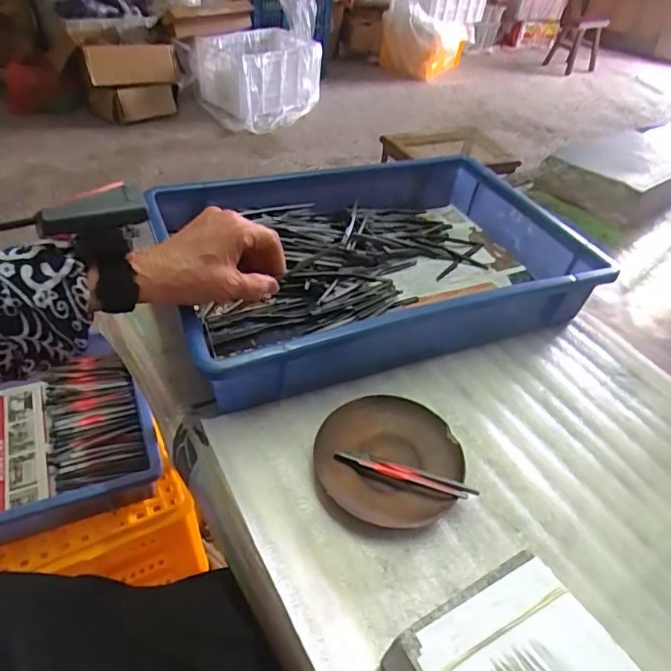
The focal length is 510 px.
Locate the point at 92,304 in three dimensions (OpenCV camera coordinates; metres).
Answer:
(-0.170, -0.022, 0.355)

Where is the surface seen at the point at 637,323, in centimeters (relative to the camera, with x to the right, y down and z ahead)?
(34.4, -1.4, 57.8)

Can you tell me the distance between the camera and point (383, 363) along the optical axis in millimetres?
468

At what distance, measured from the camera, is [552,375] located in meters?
0.49

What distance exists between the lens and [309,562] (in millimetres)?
345

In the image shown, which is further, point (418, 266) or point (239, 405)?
point (418, 266)

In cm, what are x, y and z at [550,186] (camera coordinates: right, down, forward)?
(33.7, -23.4, 79.4)

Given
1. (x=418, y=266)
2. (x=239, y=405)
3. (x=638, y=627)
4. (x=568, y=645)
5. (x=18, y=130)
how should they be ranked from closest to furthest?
(x=568, y=645) < (x=638, y=627) < (x=239, y=405) < (x=418, y=266) < (x=18, y=130)

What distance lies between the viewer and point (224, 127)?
224.2cm

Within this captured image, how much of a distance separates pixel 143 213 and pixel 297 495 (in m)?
0.23

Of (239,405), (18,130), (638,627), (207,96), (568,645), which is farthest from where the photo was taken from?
(207,96)

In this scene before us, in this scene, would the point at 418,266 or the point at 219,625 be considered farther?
the point at 418,266

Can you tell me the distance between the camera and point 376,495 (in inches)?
15.08

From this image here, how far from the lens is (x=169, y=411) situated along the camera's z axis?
17.60 inches

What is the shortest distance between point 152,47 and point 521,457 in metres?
2.14

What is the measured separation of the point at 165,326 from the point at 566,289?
1.284 feet

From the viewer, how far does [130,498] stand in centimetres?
66.6

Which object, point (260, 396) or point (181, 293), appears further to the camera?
point (260, 396)

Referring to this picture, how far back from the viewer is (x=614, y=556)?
0.36 metres

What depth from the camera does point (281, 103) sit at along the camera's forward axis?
91.77 inches

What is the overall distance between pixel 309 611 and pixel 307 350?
18.1cm

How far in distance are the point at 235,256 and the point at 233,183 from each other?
0.665 feet

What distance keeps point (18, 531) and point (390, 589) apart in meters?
0.49
